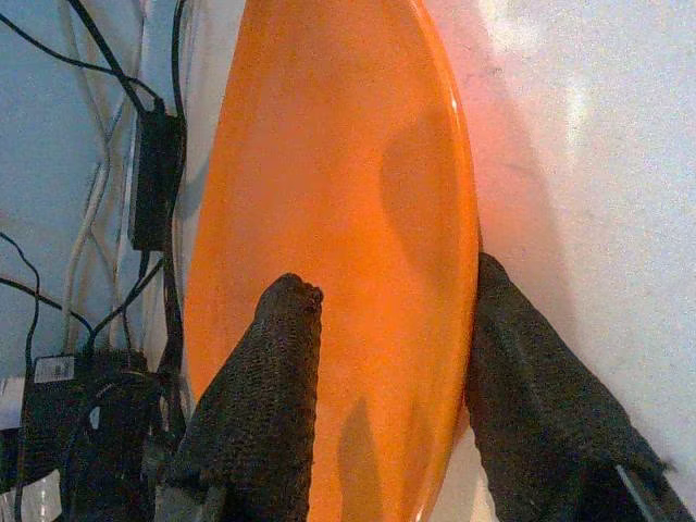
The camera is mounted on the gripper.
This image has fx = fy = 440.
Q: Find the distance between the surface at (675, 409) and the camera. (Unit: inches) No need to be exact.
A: 3
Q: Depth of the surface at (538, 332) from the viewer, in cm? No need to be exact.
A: 7
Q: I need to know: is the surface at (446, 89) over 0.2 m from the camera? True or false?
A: false
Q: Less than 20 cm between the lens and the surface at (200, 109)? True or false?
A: false
